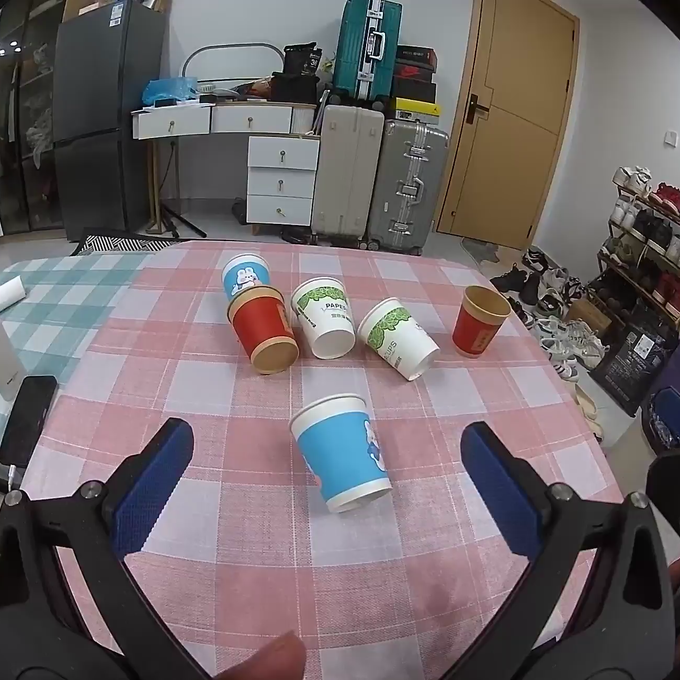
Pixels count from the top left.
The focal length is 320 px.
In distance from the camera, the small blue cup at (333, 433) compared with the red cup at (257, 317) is closer.
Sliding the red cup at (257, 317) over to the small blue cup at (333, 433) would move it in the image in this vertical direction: down.
